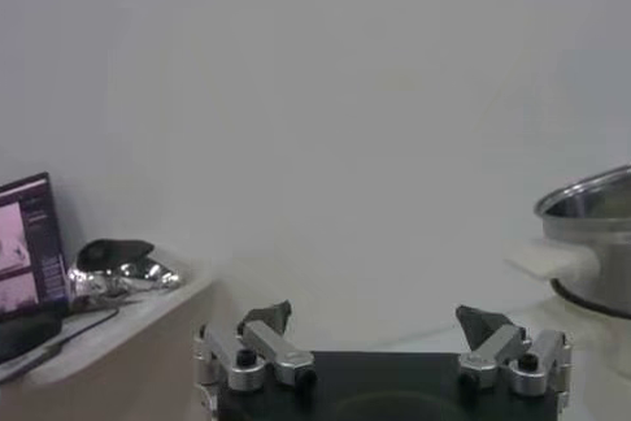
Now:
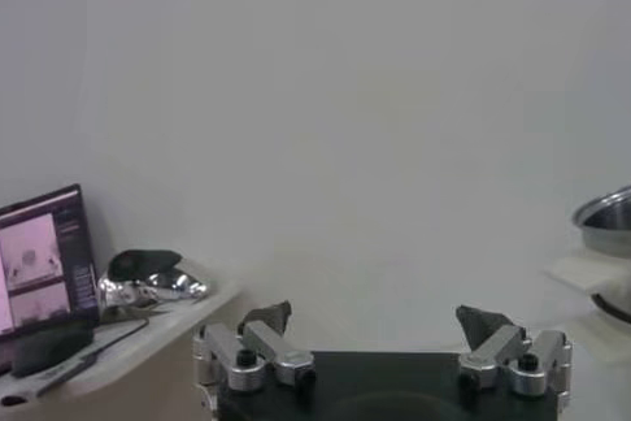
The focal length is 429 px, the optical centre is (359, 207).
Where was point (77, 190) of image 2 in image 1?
[45, 178]
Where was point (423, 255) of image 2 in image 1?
[397, 245]
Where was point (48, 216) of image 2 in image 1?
[15, 205]
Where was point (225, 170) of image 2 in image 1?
[198, 160]
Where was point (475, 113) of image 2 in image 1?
[448, 105]
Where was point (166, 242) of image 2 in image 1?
[140, 232]
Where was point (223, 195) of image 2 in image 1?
[197, 185]
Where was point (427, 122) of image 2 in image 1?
[401, 113]
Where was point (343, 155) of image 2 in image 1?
[317, 145]
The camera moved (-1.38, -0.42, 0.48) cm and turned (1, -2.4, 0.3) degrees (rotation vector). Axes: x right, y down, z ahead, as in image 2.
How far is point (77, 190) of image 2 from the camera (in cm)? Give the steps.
Match in image 1: (45, 178)
Lens distortion: small
Corrected for the turn = (45, 178) rotated by (-1, 2.4, -0.3) degrees = (72, 188)
Disparity in x = 72 - 77 = -5 px, too small to triangulate
Depth ≈ 74.8 cm
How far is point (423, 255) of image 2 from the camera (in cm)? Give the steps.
Match in image 1: (397, 245)
Lens distortion: small
Corrected for the turn = (397, 245) rotated by (-1, 2.4, -0.3) degrees = (415, 253)
Disparity in x = 415 - 423 = -8 px, too small to triangulate
Depth ≈ 69.9 cm
